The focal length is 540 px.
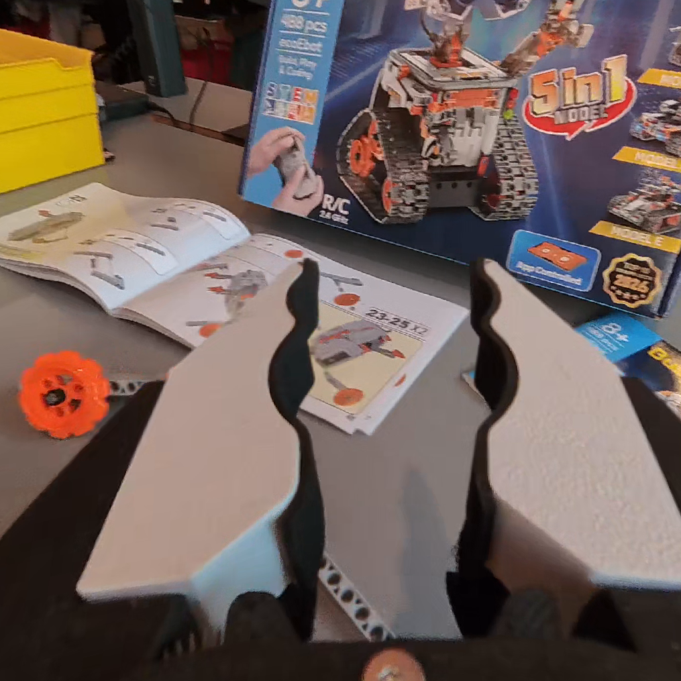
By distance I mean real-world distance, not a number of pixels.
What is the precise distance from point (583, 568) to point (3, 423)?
287mm

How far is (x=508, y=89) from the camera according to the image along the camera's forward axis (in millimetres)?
310

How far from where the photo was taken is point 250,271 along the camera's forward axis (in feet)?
1.22

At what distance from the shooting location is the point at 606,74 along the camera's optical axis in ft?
0.92

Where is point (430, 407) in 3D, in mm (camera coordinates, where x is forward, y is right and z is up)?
(277, 49, -33)

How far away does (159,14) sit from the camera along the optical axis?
0.70 m

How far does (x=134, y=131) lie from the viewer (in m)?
0.64

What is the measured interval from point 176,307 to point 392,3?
24.0cm

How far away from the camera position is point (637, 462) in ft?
0.24

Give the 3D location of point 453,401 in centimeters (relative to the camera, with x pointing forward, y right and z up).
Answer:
(28.0, 6.1, -3.0)

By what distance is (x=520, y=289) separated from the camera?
0.11m

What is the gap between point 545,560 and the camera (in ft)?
0.21

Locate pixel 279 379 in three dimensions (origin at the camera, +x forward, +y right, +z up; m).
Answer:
(0.097, -0.010, -0.006)

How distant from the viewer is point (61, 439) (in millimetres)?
272
